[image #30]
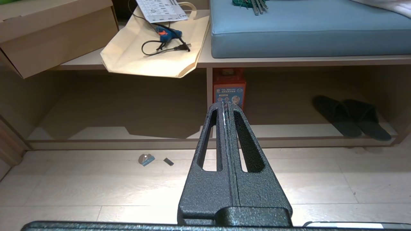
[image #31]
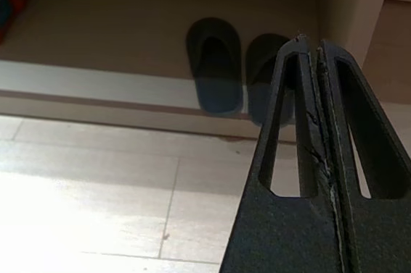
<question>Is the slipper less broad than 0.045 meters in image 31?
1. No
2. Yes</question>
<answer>1</answer>
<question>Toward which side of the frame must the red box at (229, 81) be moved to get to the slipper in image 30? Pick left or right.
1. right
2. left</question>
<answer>1</answer>
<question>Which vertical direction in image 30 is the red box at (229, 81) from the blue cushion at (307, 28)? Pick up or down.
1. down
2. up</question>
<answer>1</answer>
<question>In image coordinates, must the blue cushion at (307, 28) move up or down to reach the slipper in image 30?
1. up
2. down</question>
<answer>2</answer>
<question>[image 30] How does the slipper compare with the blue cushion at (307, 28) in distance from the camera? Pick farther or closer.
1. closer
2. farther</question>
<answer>2</answer>
